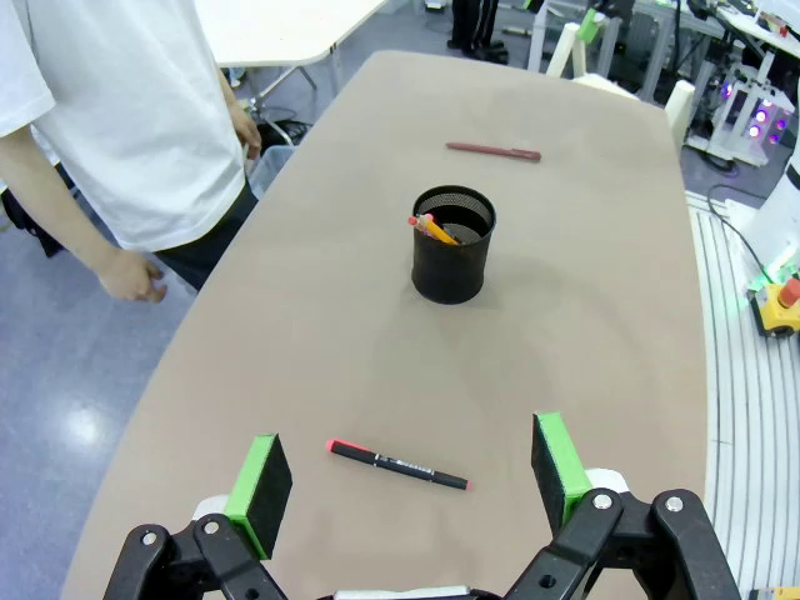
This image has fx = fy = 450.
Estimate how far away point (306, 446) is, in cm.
41.4
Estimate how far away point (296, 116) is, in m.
2.362
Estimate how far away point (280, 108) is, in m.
2.430
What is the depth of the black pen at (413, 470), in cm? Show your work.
True span ≈ 13.5 cm
Edge pixels: (327, 444), (468, 488)
Span in the image = √((468 − 327)² + (488 − 444)²) = 148 px
Distance from the camera = focal length × true span ÷ span in the image = 450 × 13.5 ÷ 148 = 41.0 cm
